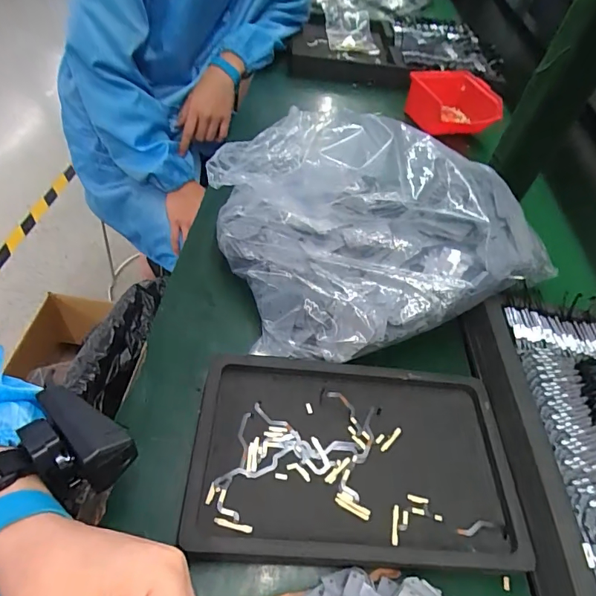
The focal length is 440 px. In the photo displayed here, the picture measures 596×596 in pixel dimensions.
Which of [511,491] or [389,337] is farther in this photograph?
[389,337]

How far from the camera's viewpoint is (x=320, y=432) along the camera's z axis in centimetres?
35.9

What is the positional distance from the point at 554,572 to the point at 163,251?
881mm

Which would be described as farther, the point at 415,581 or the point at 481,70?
the point at 481,70

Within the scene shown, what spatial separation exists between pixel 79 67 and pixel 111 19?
0.339 ft

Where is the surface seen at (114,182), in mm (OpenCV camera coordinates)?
(-398, -250, 943)

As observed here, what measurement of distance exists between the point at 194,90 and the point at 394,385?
805mm

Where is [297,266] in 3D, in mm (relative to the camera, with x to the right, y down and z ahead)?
(0, -30, 420)

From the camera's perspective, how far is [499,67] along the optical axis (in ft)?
3.423

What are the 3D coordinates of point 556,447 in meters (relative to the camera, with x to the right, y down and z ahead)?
(0.201, 0.116, 0.339)

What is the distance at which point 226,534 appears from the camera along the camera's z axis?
29.4cm

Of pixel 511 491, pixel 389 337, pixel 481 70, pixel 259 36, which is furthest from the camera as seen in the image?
pixel 259 36

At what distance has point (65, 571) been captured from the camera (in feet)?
0.618

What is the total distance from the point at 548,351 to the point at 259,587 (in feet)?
1.015

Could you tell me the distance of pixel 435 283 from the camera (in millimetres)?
398

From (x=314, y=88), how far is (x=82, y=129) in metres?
0.544

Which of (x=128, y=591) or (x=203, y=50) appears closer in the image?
(x=128, y=591)

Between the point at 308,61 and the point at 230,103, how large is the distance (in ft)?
1.141

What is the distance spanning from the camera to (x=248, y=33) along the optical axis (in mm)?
1129

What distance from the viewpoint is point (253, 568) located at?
0.995 ft

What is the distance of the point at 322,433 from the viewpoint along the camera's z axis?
0.358m

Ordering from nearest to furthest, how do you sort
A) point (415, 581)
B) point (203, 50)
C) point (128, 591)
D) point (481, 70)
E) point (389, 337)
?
point (128, 591)
point (415, 581)
point (389, 337)
point (203, 50)
point (481, 70)

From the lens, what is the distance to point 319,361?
398 millimetres
